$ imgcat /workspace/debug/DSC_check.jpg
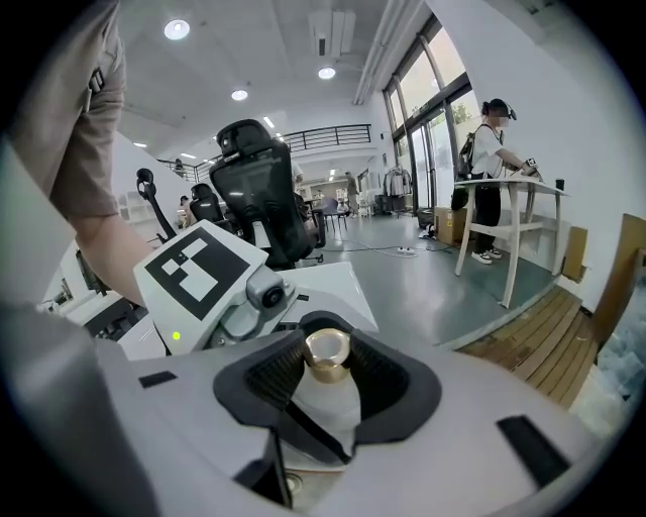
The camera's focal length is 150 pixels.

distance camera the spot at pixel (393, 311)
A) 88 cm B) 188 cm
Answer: A
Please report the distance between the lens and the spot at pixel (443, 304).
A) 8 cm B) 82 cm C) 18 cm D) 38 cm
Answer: B
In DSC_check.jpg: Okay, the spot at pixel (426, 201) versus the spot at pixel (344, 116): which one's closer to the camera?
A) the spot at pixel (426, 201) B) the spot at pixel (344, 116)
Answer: A
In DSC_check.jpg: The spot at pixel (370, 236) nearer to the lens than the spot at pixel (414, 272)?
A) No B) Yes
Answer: A
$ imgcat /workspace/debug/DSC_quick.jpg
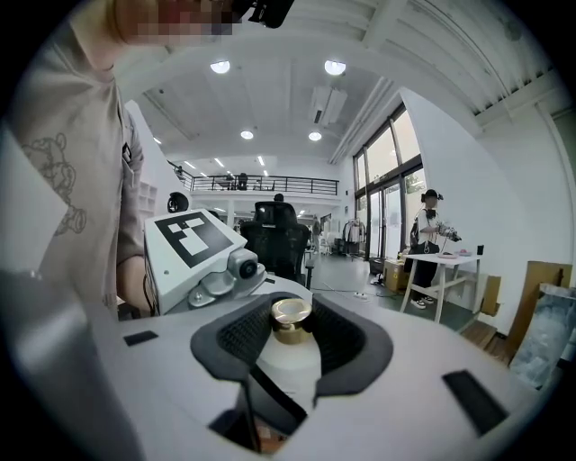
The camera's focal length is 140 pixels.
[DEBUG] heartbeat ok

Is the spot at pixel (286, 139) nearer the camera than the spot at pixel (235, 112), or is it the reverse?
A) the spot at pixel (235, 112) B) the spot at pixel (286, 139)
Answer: A
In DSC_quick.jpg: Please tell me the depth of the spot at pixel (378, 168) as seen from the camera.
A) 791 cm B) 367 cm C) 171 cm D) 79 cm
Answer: B
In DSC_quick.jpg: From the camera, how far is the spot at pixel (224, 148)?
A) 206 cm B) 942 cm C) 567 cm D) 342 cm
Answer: C
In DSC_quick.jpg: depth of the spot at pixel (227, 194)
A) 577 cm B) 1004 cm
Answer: A
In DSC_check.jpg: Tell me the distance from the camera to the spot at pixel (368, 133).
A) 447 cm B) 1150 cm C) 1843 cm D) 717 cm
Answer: A
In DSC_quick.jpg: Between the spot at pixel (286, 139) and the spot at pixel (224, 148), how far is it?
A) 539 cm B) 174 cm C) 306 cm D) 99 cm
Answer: C
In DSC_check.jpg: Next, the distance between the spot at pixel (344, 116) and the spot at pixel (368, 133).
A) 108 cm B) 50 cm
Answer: A
